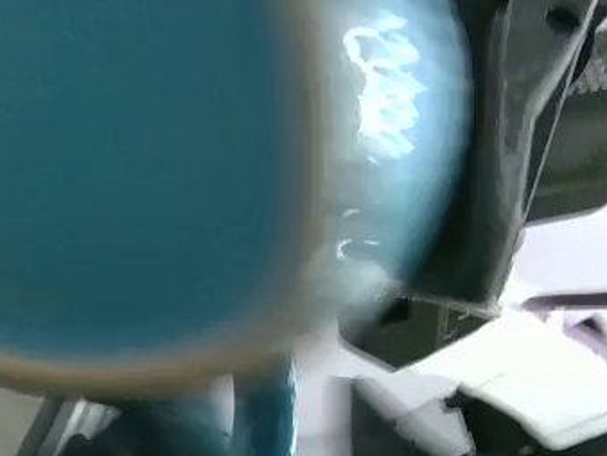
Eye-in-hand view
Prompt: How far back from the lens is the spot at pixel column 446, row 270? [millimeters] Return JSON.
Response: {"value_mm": 172}

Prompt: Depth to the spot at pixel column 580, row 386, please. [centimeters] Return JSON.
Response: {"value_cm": 41.4}

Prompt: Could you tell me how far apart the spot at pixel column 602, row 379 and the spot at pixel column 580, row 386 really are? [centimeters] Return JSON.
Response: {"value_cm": 1.5}

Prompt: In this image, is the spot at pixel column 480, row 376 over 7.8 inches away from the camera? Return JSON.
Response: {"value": true}

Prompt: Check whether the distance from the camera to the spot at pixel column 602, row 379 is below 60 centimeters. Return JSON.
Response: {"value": true}

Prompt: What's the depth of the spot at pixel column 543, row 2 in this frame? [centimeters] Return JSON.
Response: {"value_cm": 16.9}

